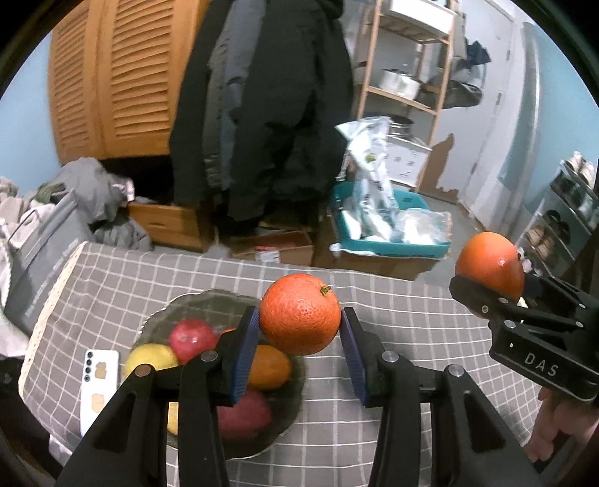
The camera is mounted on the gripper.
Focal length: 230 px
How far are the red apple at pixel column 192, row 334 and the yellow lemon-like fruit at pixel column 150, row 359 from each other in centimetres? Just the number.
Answer:
6.7
The yellow lemon-like fruit at pixel column 150, row 359: less than 10 cm from camera?
Answer:
No.
What's the depth to the grey checked tablecloth at pixel column 393, row 337 in centimetres? Just the number.
Answer:
34.9
Range to the small orange-coloured fruit at pixel column 270, row 366 in centimetres? Just the number.
Answer:
25.2
Distance of the grey checked tablecloth at pixel column 393, row 337 relative to the small orange-coloured fruit at pixel column 270, row 366 in centimetres? Just the number.
Answer:
21.9
For the red apple at pixel column 192, row 334 and pixel column 397, row 438, how much farther from the camera is the first in centimetres? Just the number.
Answer:
22.2
What depth does the camera see pixel column 267, row 281 at in centimetres? Just the number.
Answer:
38.8
Which is nearer in depth, pixel column 415, row 220 or pixel column 415, row 286?
Answer:
pixel column 415, row 286
